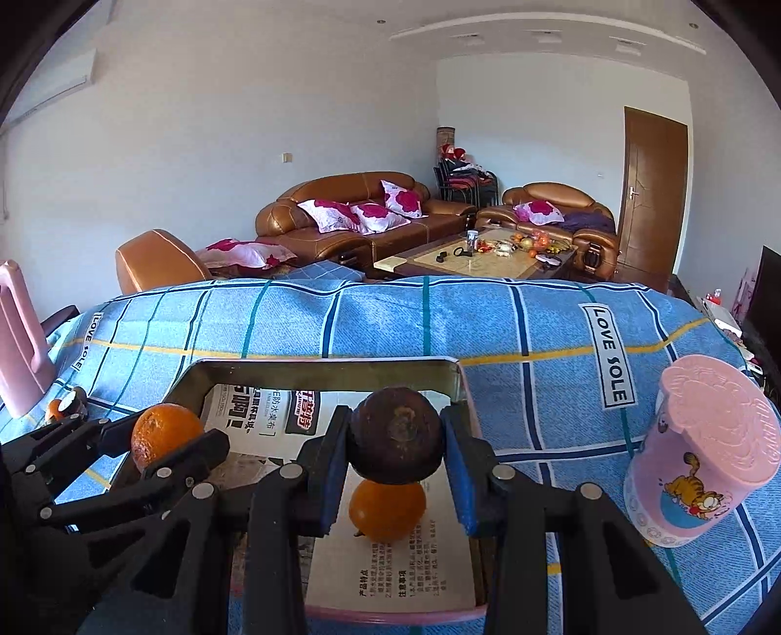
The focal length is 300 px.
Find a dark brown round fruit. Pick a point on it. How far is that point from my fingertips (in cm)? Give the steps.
Where the fingertips would meet: pixel (396, 419), depth ≈ 12.9 cm
Dark brown round fruit: pixel (397, 442), depth ≈ 9.7 cm
Ahead = object depth − fingertip depth = 9.7 − 12.9 = -3.2 cm
Right of the fingertips ≈ 0.0 cm
Down from the fingertips ≈ -0.1 cm
Distance = √(ahead² + right² + down²) = √((-3.2)² + 0.0² + (-0.1)²) = 3.2 cm
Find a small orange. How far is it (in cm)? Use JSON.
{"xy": [388, 508], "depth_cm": 12.1}
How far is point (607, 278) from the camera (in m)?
2.296
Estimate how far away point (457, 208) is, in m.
3.009
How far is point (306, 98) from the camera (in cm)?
204.3
